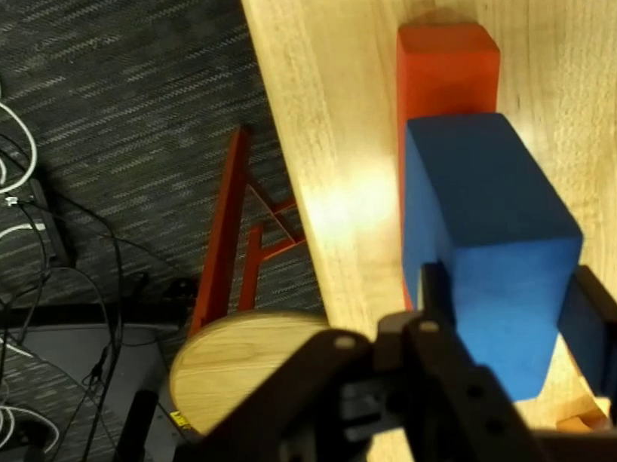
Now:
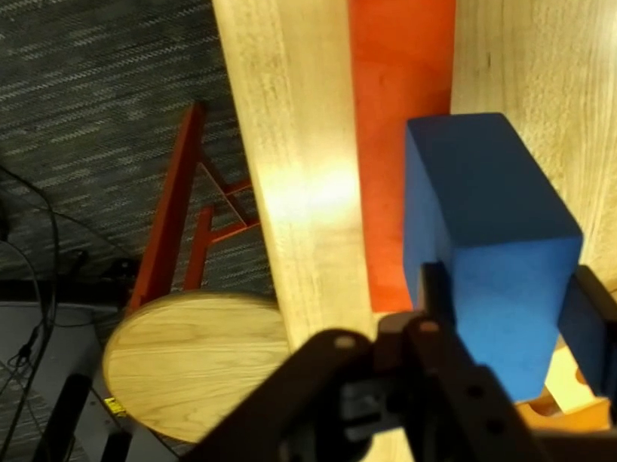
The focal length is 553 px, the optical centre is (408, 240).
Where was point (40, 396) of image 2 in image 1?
[111, 410]
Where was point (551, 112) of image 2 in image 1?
[581, 143]
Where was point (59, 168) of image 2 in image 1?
[119, 196]
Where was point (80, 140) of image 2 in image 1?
[137, 169]
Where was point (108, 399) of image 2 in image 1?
[173, 412]
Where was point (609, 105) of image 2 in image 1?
out of view
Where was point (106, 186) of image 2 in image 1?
[162, 211]
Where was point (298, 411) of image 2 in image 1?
on the gripper
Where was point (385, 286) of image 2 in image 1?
hidden
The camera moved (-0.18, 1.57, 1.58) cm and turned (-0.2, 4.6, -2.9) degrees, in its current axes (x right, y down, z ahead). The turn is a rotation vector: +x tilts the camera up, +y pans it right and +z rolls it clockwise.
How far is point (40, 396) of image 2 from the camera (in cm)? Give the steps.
In image 1: (111, 410)
Lens distortion: small
With the camera's turn undone = (111, 410) rotated by (0.2, -4.6, 2.9) degrees = (43, 399)
Disparity in x = 43 - 40 = 3 px, too small to triangulate
Estimated depth: about 153.3 cm
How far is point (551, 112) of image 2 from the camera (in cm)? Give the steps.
In image 1: (581, 143)
Lens distortion: small
With the camera's turn undone = (581, 143) rotated by (0.2, -4.6, 2.9) degrees = (538, 151)
Disparity in y = 151 - 112 = 39 px
Pixels from centre = 151 - 240 = -89 px
Depth = (focal length * move down - pixels from centre * move ahead) / disparity = (553 * 1.57 - (-89) * 1.58) / 39 = (868.21 - (-140.62)) / 39 = 1008.83 / 39 = 25.9 cm
